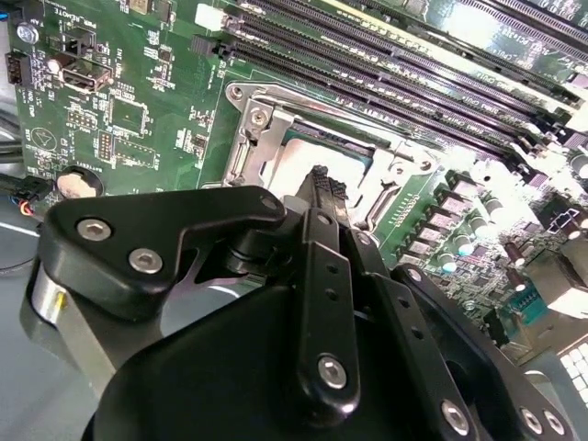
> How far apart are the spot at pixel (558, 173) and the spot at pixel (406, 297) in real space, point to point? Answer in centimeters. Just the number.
13.3
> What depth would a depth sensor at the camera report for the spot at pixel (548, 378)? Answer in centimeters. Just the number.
20.2
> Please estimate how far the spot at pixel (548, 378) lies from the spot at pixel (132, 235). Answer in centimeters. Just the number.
23.4
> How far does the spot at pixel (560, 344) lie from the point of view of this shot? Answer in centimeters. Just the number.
20.1
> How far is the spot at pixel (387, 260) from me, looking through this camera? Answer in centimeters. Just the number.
21.4
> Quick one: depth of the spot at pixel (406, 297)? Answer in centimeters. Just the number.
9.4
